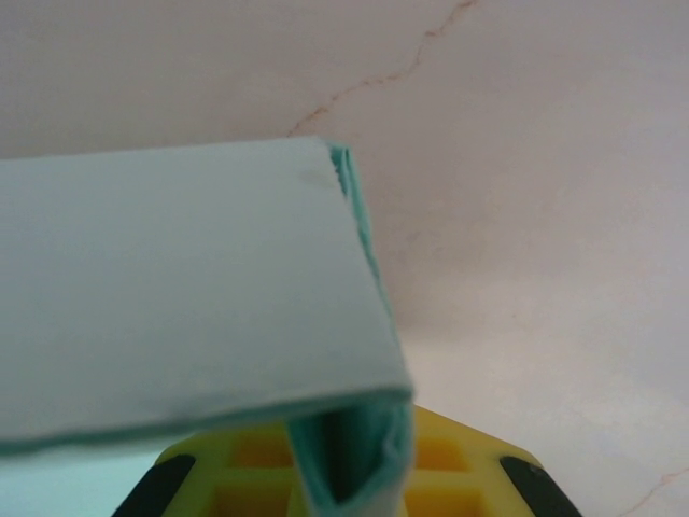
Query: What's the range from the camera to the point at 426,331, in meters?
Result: 0.115 meters
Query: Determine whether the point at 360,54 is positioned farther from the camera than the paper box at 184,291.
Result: Yes
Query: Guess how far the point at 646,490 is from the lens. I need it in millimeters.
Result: 145 millimeters
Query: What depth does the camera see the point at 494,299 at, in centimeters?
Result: 11.7 centimeters
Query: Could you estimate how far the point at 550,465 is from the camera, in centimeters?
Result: 13.4 centimeters
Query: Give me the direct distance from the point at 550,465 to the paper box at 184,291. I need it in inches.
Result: 5.1 inches
